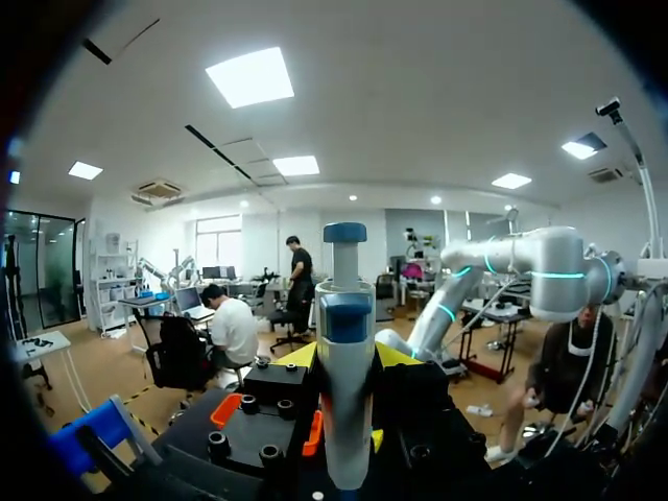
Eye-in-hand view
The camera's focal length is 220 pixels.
Query: depth of the spot at pixel x=265, y=177
Result: ~3.36 metres
Query: How far off is the spot at pixel x=411, y=314 from whoever took this picture?
Result: ~4.72 metres
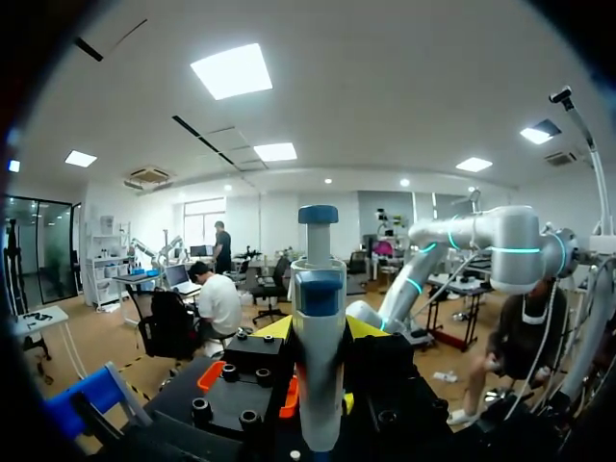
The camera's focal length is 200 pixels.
Query: depth of the spot at pixel x=337, y=141
Result: ~2.75 metres
Query: How far off is the spot at pixel x=230, y=144 from whoever took this picture?
Result: ~2.55 metres
